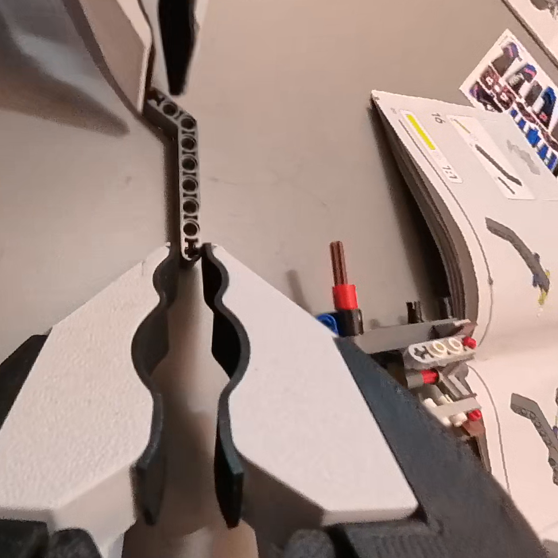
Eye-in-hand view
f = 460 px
Is point (364, 49) farther from the camera than point (128, 437), or is it the other way around?
=> Point (364, 49), it's more distant.
Estimate the distance from the camera to point (348, 292).
=> About 15.6 cm from the camera.
How much farther into the scene does point (533, 93) lie than point (172, 279)?
=> Just about 19.9 cm.
